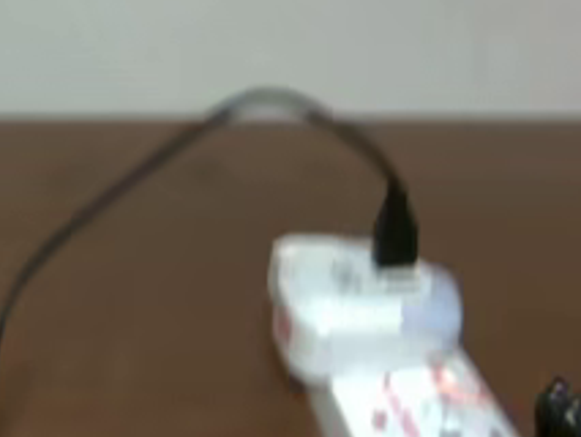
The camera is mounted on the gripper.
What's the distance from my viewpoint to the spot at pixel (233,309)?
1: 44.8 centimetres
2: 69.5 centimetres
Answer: 1
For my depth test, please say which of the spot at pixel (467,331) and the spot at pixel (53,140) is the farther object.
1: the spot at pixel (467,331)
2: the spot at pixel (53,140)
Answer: 2
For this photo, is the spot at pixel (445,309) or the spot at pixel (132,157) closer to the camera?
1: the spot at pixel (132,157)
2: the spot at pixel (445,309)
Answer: 2
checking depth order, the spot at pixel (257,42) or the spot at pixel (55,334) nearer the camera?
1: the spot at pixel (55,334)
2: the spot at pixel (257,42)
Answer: 1
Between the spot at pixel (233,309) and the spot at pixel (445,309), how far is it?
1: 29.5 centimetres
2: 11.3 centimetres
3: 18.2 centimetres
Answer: 2
